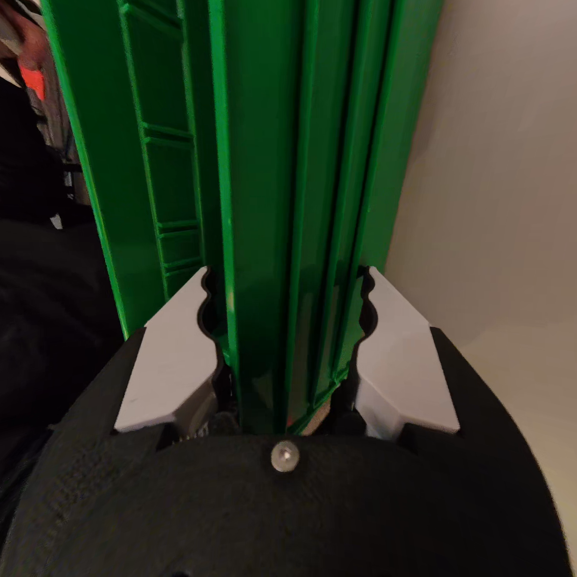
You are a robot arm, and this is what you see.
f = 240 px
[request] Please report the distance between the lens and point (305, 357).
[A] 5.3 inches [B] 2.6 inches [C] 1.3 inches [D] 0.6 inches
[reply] [A] 5.3 inches
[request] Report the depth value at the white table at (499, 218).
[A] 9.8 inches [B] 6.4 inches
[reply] [B] 6.4 inches
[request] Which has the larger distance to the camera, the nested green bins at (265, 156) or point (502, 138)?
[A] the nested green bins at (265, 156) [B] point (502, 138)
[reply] [B] point (502, 138)
